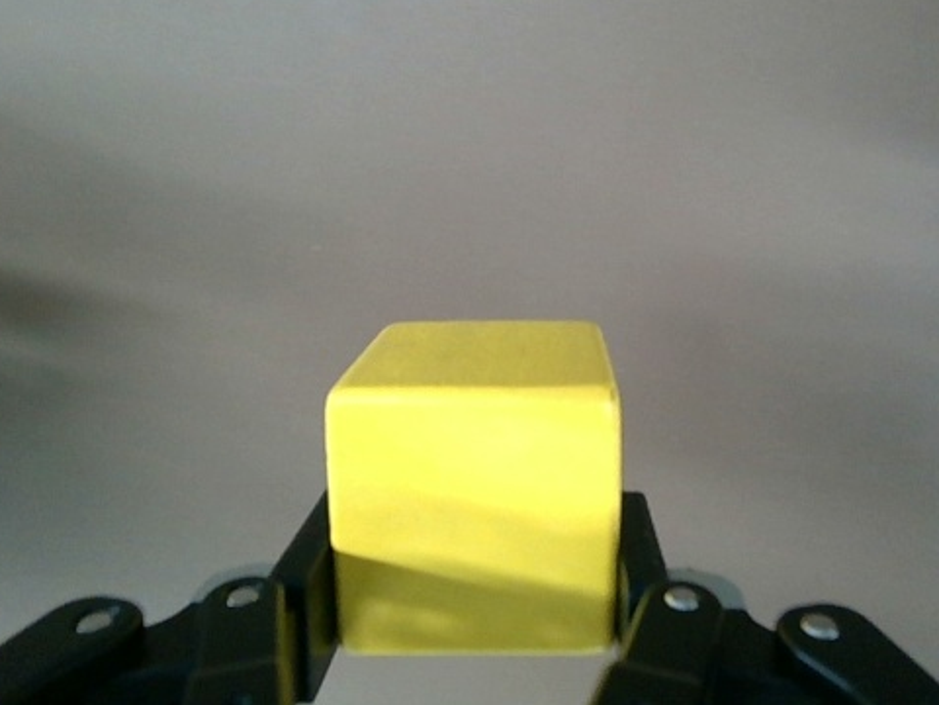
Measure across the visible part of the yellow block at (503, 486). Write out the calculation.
Actual size ≈ 5.1 cm
Edge pixels: (330, 489), (621, 485)
Size in the image = √((621 − 330)² + (489 − 485)²) = 291 px
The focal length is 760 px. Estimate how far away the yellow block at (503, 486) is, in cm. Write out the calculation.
Distance = focal length × actual size ÷ size in the image = 760 × 5.1 ÷ 291 = 13.3 cm
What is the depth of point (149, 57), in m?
0.453
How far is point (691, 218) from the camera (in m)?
0.438
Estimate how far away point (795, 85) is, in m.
0.416
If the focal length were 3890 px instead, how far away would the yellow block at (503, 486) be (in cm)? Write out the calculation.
Distance = focal length × actual size ÷ size in the image = 3890 × 5.1 ÷ 291 = 68.2 cm
